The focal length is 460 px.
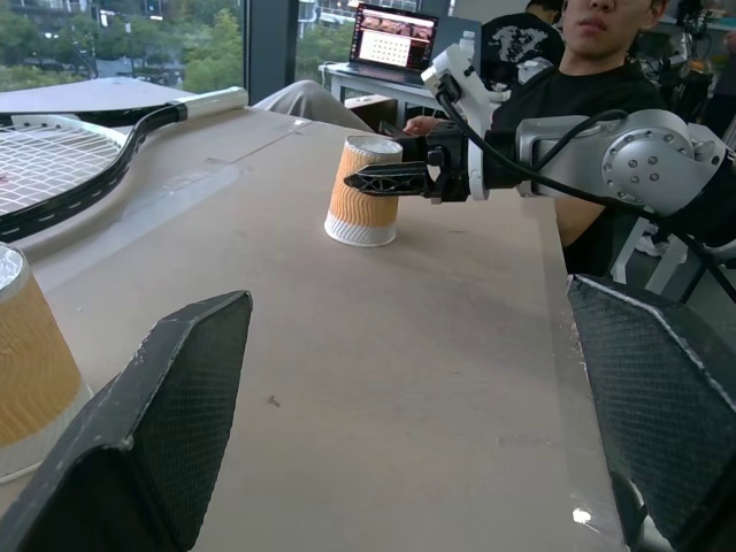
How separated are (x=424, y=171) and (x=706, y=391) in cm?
30.4

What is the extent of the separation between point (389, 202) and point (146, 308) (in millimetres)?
211

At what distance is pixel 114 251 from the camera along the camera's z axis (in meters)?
0.340

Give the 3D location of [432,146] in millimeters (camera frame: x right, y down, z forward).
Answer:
(50, -100, 349)

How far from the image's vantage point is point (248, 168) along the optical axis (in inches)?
20.82

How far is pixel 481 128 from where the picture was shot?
33.4 cm

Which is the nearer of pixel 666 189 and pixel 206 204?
pixel 666 189

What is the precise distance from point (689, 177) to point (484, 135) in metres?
0.137

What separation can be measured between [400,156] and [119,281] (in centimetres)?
23.1

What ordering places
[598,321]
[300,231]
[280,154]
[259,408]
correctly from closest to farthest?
[598,321], [259,408], [300,231], [280,154]

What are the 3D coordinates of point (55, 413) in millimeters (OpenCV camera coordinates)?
(-134, 59, 192)

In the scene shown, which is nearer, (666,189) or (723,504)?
(723,504)

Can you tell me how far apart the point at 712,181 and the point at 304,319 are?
0.283 m

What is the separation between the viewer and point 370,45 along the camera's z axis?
1580 millimetres

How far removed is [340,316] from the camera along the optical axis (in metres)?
0.315

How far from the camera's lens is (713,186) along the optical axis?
0.293 metres

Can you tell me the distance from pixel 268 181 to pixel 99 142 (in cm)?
18.8

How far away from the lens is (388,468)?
0.218 metres

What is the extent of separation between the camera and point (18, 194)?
365mm

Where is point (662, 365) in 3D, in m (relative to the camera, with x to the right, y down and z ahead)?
(0.046, 0.014, 0.070)

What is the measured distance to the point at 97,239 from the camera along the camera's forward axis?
35.0cm

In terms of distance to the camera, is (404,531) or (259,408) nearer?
(404,531)

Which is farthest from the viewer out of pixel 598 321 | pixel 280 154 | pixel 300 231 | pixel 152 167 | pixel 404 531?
pixel 280 154
